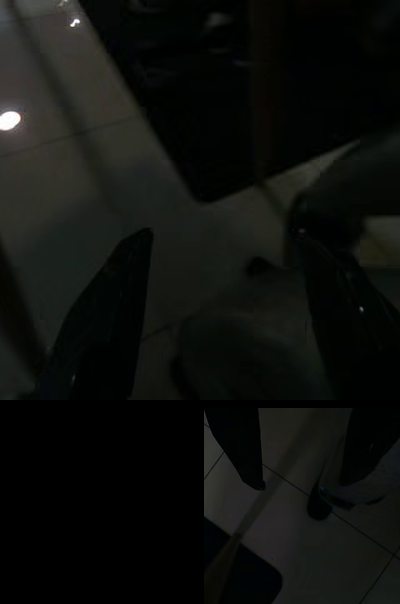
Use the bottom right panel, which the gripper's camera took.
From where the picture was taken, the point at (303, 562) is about 638 mm away.
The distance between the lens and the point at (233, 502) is 660 mm.
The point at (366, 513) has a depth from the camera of 649 mm.
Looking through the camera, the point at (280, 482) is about 661 mm away.
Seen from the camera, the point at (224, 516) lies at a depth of 656 mm.
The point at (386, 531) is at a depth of 644 mm.
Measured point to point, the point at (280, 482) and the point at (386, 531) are 328 mm apart.
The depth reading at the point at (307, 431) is 676 mm.
